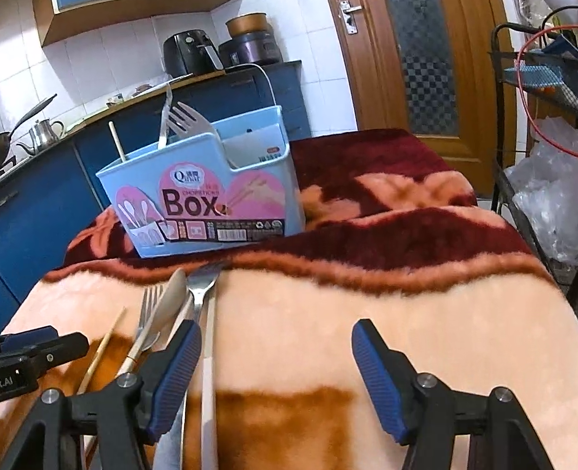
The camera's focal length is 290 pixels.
Question: Is the wooden door located at (x=414, y=30) nearer the camera than the white-handled fork located at (x=209, y=393) is? True or false?
Answer: False

Question: Is the spoon located at (x=169, y=305) nearer the camera than the light blue utensil box located at (x=204, y=203) is? True or false?
Answer: True

Question: Is pixel (x=302, y=442) nearer the camera than the wooden chopstick located at (x=97, y=355) is? True or false?
Answer: True

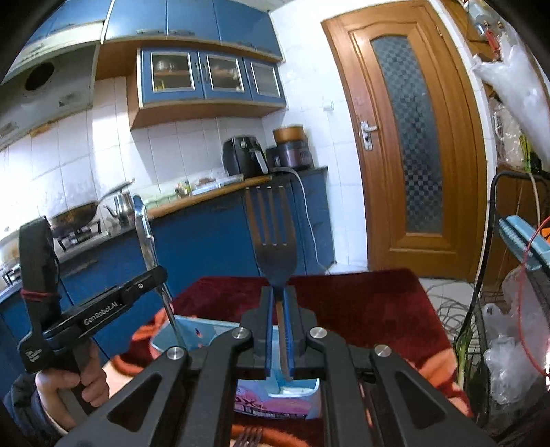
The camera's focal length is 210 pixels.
Question: Is the red cloth table located at (x=361, y=303) nearer the camera than pixel (x=314, y=418) is? True or false?
Answer: False

Question: Is pixel (x=433, y=217) nearer the camera than pixel (x=315, y=301) is? True or false?
Answer: False

Question: Is pixel (x=429, y=145) nearer the camera than pixel (x=328, y=347) is? True or false?
Answer: False

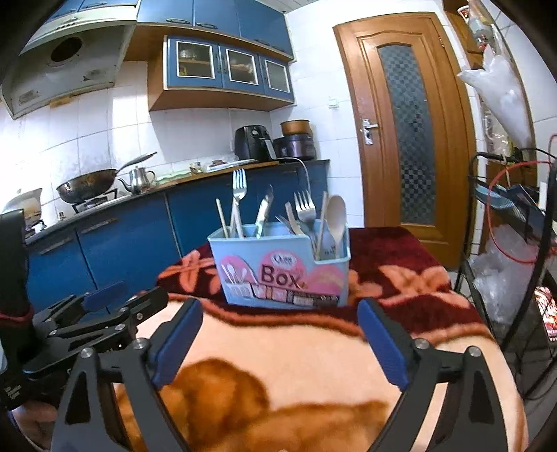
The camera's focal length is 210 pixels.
Question: Is pixel (x=319, y=289) nearer the camera than pixel (x=194, y=162) is? True or false?
Answer: True

Question: Is pixel (x=421, y=260) nearer the camera than pixel (x=340, y=147) is? True or false?
Answer: True

Question: Is pixel (x=324, y=158) nearer the camera than pixel (x=238, y=229) is? True or false?
Answer: False

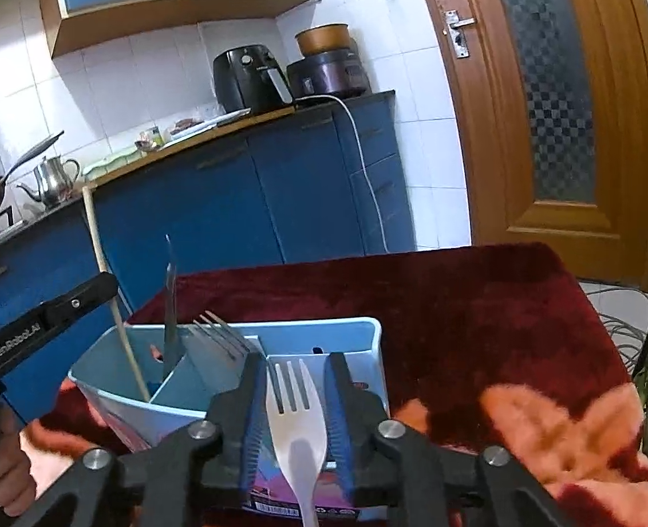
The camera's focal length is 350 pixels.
Question: Is pixel (x=418, y=66) nearer the camera than the white plastic fork located at (x=298, y=427) is? True or false?
Answer: False

Question: Is pixel (x=17, y=374) nearer the camera than the light blue plastic holder located at (x=366, y=335) is? True or false?
Answer: False

Question: Is pixel (x=345, y=252) nearer the camera than pixel (x=164, y=460) is? True or false?
Answer: False

